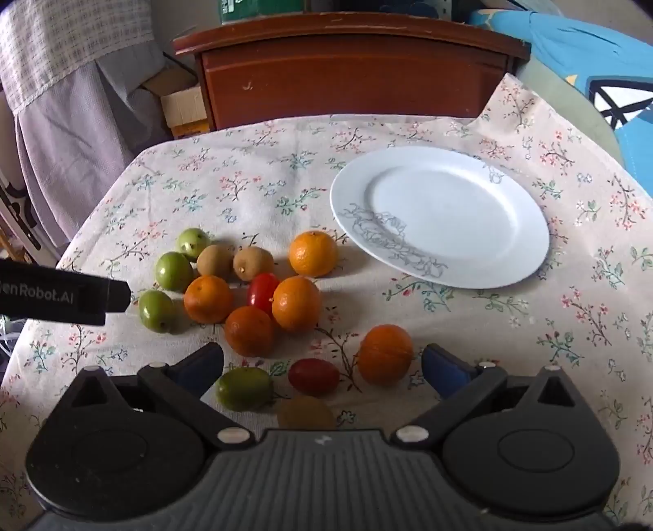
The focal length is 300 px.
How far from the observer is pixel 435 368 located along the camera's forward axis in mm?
113

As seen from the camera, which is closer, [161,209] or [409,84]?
[161,209]

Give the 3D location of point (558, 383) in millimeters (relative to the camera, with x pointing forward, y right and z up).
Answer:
(66, 70, -32)

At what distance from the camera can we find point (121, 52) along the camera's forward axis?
0.350 m

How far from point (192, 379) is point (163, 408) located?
3.1 cm

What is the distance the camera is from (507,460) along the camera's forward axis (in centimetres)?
4.3

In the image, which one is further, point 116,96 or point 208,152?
point 116,96

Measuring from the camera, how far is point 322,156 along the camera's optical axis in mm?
302

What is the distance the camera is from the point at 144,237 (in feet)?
0.768

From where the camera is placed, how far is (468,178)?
0.902 feet

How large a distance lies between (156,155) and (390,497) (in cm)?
40.7

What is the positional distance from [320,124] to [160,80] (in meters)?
0.376

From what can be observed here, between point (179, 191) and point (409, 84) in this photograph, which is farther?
point (409, 84)

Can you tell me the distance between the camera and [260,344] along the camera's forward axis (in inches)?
6.42

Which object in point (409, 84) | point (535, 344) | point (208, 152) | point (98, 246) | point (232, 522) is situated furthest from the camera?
point (409, 84)

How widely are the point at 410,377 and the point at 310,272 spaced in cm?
9.1

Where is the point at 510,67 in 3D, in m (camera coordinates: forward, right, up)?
(0.291, 0.266, 0.292)

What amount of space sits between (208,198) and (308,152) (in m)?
0.116

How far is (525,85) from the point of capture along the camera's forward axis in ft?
0.864

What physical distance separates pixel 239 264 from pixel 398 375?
12.0 centimetres

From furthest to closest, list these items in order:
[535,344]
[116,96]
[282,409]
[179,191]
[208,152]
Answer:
[116,96] > [208,152] > [179,191] > [535,344] > [282,409]

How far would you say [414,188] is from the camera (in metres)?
0.261

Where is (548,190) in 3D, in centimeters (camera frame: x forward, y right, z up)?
(27.2, 26.4, 9.8)
